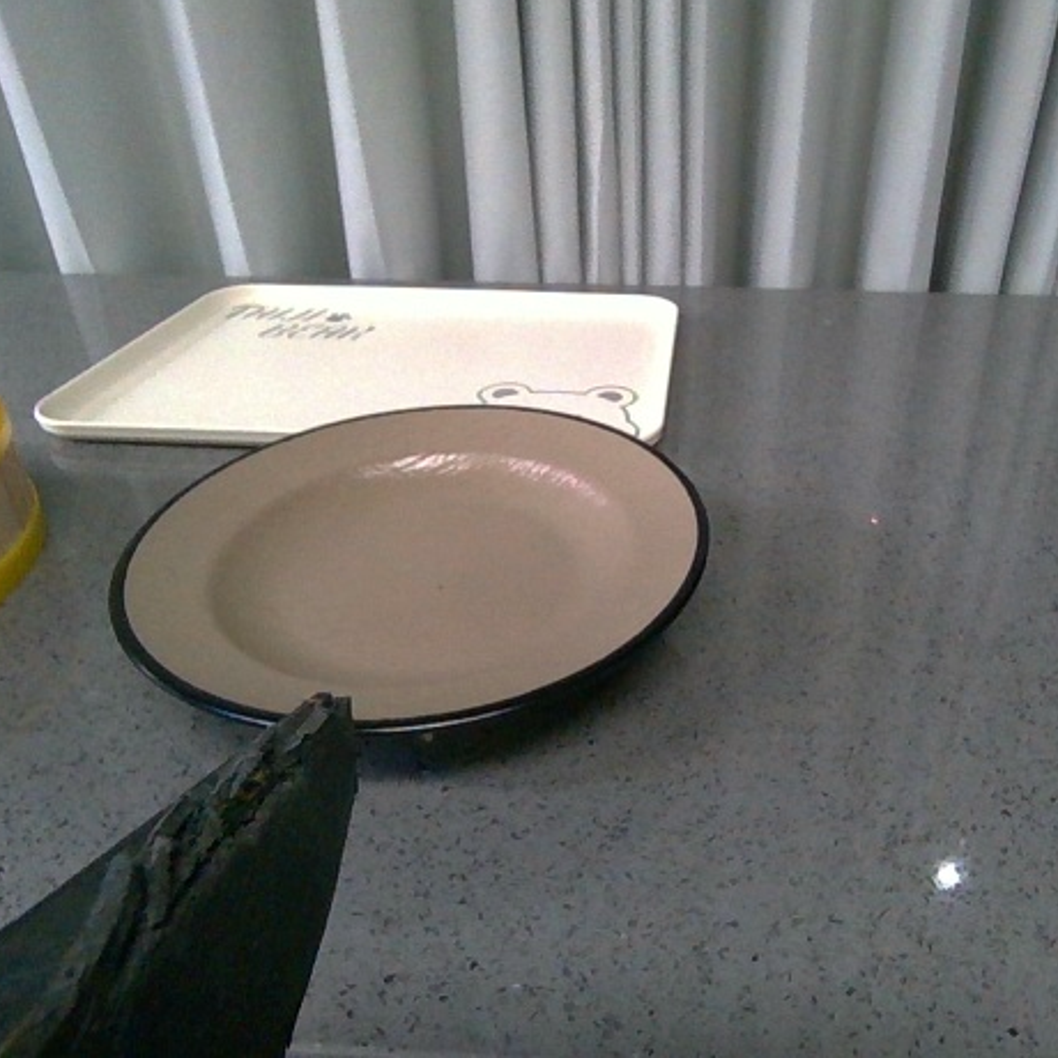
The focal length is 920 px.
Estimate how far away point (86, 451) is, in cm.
52.0
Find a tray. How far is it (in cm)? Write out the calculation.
Pixel: (256, 362)
Edges: (97, 365), (670, 365)
Size in pixels = 670 - 97 = 573 px
True size ≈ 37.4 cm
Depth = focal length · true size / size in pixels = 920 · 37.4 / 573 = 60.0 cm
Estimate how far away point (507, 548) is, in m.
0.40
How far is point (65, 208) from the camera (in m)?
0.78
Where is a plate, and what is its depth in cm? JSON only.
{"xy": [445, 564], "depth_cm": 38.5}
